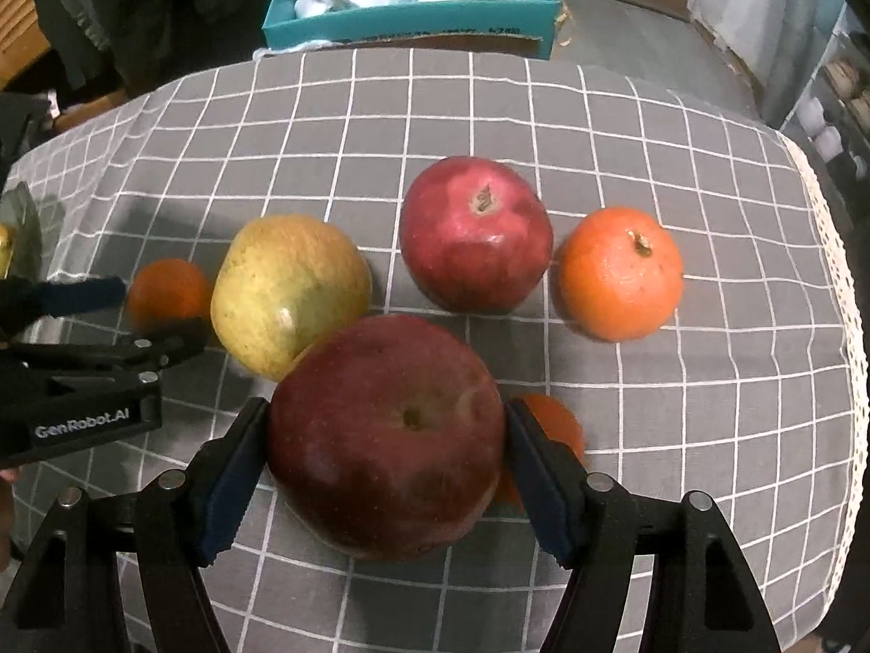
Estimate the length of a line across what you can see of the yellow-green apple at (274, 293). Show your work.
Physical span ≈ 6.7 cm
Edge pixels: (217, 337), (348, 237)
Span in the image = √((348 − 217)² + (337 − 237)²) = 165 px
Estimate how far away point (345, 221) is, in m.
0.21
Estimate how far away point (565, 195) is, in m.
0.20
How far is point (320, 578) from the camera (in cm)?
13.6
